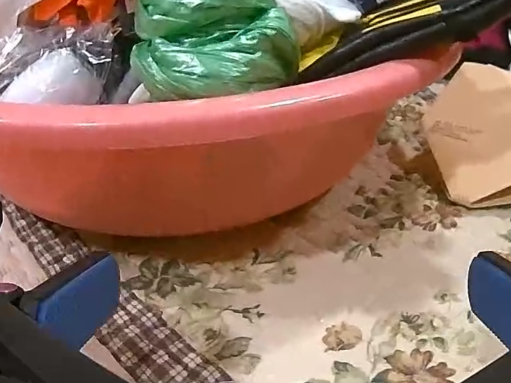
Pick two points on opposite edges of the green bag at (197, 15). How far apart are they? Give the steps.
Physical span ≈ 5.8 cm
Opposite edges: (135, 26), (275, 2)
Span in pixels = √((275 - 135)² + (26 - 2)²) = 142 px
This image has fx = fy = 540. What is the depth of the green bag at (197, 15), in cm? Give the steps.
Depth = focal length · physical span / span in pixels = 540 · 5.8 / 142 = 22.1 cm
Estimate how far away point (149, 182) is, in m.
0.215
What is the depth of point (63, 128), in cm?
17.3
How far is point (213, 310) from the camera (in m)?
0.233
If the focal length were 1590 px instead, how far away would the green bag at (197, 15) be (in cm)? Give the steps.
Depth = focal length · physical span / span in pixels = 1590 · 5.8 / 142 = 64.9 cm
